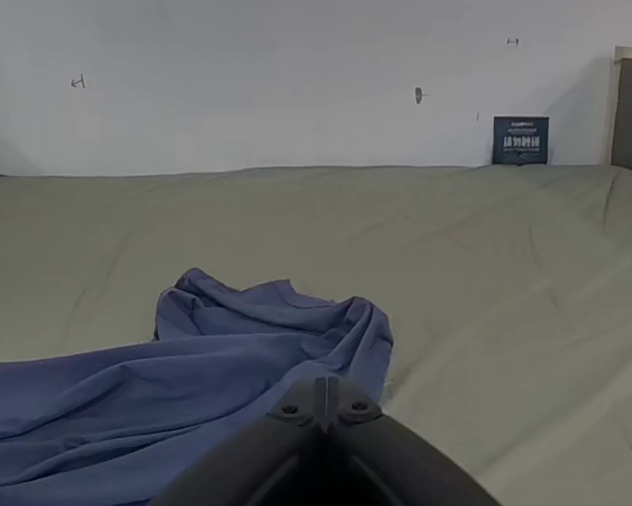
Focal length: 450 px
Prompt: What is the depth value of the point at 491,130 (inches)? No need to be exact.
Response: 46

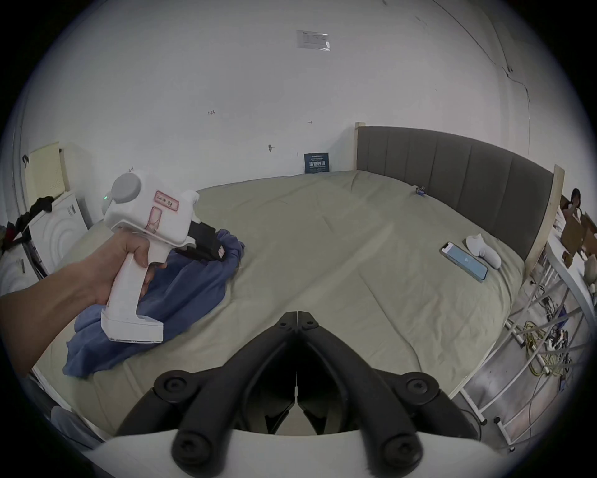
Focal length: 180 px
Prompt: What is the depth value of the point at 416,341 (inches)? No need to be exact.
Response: 8

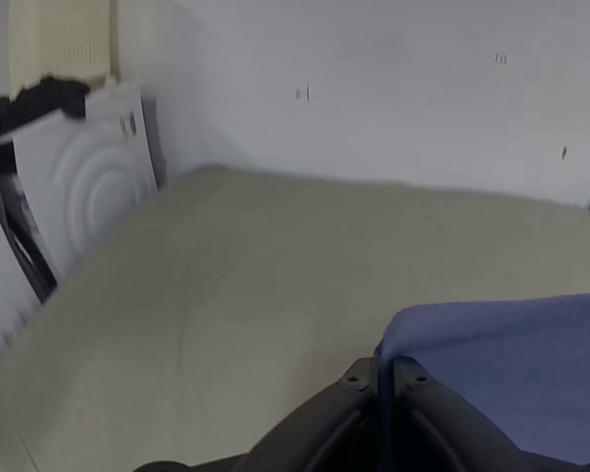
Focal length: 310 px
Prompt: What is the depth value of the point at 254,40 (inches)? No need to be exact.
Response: 37

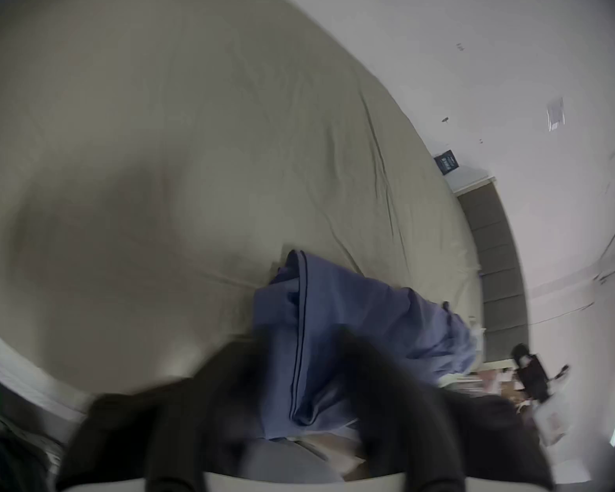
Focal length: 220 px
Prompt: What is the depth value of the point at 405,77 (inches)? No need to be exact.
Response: 32

